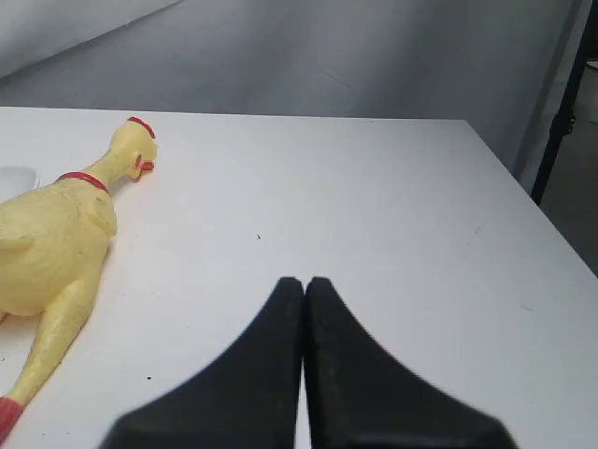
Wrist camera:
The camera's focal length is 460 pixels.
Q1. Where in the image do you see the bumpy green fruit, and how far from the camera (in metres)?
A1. I don't see a bumpy green fruit.

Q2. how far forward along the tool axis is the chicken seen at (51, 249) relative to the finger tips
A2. 0.187 m.

